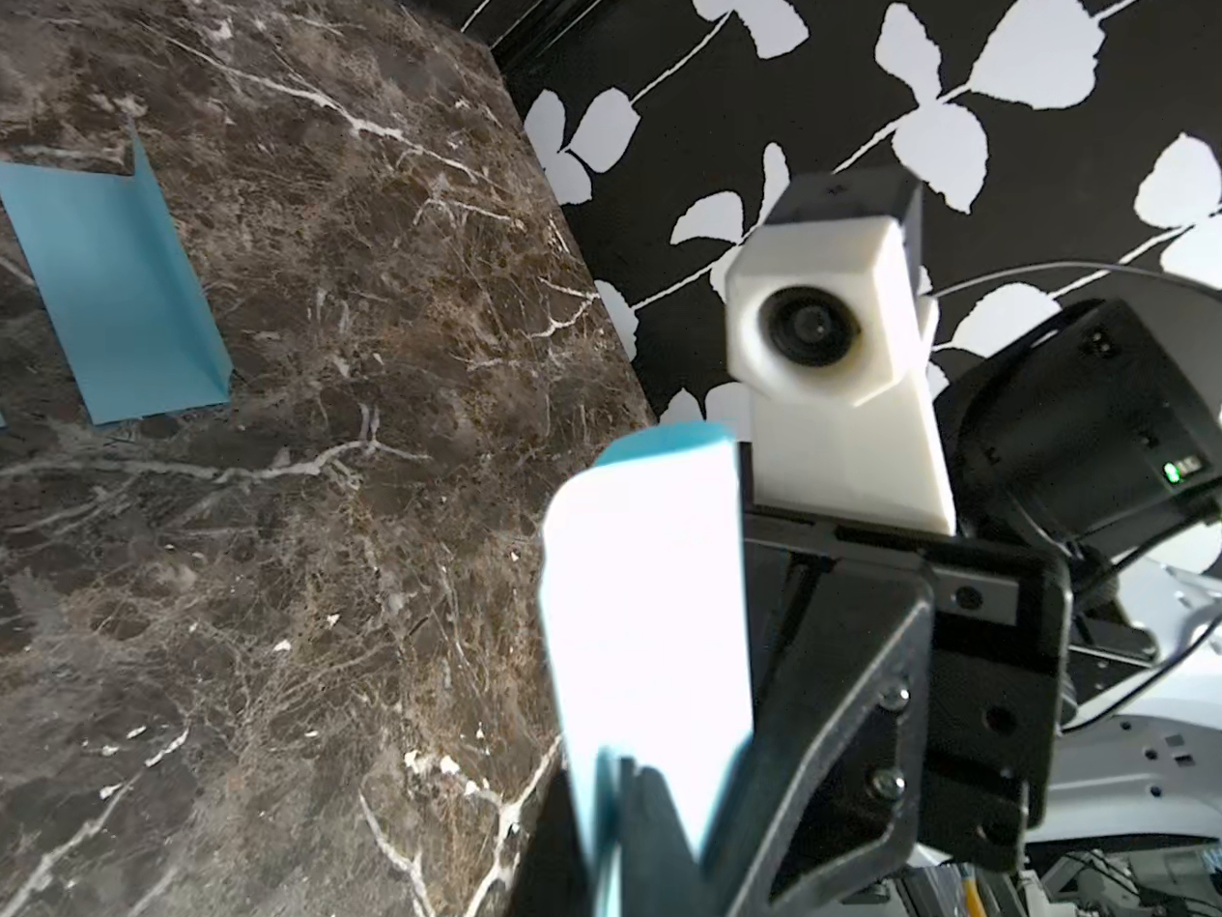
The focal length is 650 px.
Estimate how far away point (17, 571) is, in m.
0.239
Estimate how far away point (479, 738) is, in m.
0.379
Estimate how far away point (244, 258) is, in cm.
37.3
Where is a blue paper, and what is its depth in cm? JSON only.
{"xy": [117, 280], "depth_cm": 30.8}
